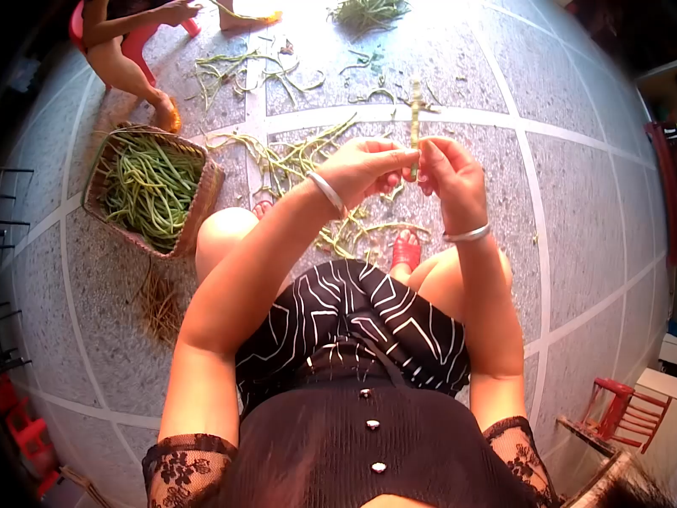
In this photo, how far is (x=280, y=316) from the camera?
33.3 cm

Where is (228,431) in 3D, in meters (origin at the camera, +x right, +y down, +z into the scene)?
(-0.103, 0.155, 0.177)

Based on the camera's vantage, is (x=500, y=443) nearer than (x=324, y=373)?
Yes

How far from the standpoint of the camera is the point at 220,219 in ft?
0.957

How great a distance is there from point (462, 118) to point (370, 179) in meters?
0.802

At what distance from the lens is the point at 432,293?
1.155ft

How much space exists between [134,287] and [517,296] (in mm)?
1385

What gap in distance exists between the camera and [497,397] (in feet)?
0.778

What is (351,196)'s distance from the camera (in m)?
0.250

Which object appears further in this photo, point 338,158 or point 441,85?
point 441,85

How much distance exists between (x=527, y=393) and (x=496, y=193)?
917 millimetres

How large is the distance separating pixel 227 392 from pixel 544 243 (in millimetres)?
1144

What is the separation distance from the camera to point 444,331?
33.4cm

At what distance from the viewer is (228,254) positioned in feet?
0.790

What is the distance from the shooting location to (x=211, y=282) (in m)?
0.232

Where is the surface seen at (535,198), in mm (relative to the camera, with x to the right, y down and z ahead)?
(792, -238, 815)

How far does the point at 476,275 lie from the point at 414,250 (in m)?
0.481

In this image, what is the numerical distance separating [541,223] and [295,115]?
39.93 inches

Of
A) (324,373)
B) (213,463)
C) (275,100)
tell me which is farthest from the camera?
(275,100)

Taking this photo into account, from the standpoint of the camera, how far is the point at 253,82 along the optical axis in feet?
2.339

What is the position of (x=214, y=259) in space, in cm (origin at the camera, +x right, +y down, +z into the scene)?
(-13.4, 0.4, 25.8)

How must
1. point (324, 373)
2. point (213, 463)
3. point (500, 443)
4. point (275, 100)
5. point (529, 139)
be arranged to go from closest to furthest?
point (213, 463)
point (500, 443)
point (324, 373)
point (275, 100)
point (529, 139)

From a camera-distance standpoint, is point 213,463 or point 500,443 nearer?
point 213,463
